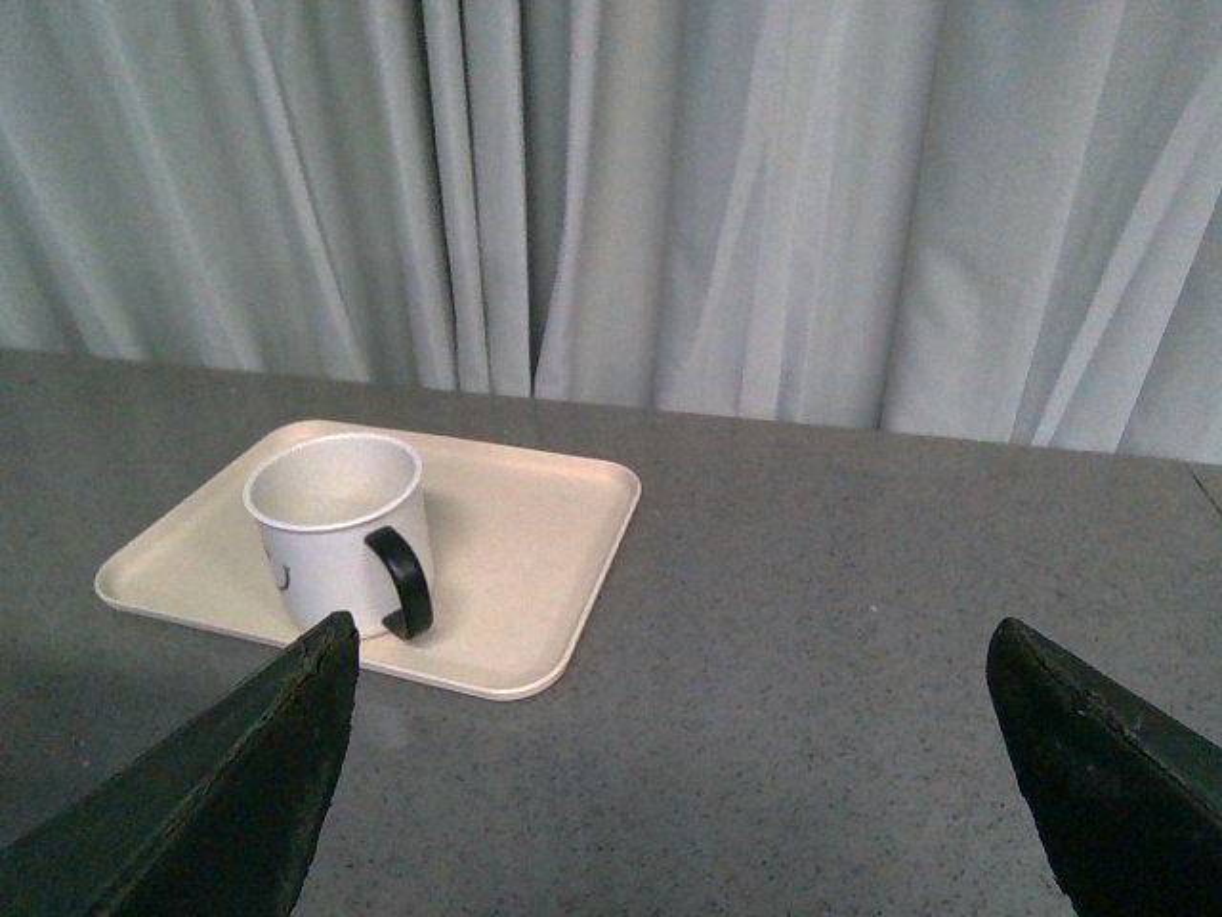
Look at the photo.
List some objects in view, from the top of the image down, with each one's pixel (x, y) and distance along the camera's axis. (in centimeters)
- white curtain: [993, 220], 48.9 cm
- white mug: [340, 518], 46.7 cm
- beige tray: [526, 541], 50.5 cm

